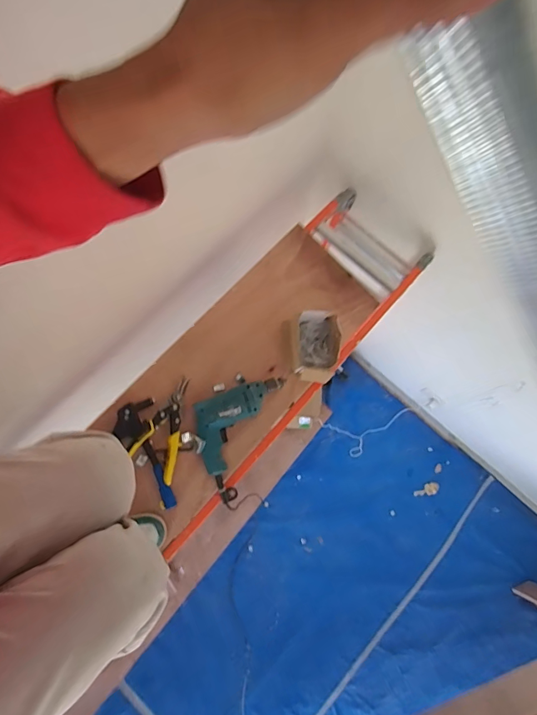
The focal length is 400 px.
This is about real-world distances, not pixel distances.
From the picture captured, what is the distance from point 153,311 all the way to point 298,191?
52.4 centimetres

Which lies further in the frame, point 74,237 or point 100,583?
point 100,583

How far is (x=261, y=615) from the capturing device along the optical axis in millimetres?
1953

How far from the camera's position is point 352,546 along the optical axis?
2031 mm

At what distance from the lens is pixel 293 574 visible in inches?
78.85

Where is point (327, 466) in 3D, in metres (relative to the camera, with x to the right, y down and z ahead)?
(0.309, 0.568, 2.108)

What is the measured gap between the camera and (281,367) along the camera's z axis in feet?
3.21

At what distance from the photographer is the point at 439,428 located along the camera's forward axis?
2.10 m

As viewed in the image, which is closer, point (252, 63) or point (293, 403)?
point (252, 63)

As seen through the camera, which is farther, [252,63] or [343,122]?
[343,122]

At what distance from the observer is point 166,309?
42.32 inches

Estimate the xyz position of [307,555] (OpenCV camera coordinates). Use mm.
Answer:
(196, 991, 2018)

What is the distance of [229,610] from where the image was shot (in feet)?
6.52

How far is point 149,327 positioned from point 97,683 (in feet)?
5.20

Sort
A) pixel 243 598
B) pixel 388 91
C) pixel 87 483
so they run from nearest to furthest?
pixel 87 483
pixel 388 91
pixel 243 598

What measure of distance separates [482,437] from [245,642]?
1.51m

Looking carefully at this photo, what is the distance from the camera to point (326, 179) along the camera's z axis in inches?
43.94

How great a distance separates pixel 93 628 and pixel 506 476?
2.15 meters

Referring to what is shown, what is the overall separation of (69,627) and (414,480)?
201.8 cm

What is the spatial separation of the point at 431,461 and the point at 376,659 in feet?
3.26

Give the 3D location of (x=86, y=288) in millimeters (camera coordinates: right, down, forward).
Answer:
(-403, -153, 892)

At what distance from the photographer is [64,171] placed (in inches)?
7.98

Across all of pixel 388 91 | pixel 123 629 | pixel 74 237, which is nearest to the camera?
pixel 74 237
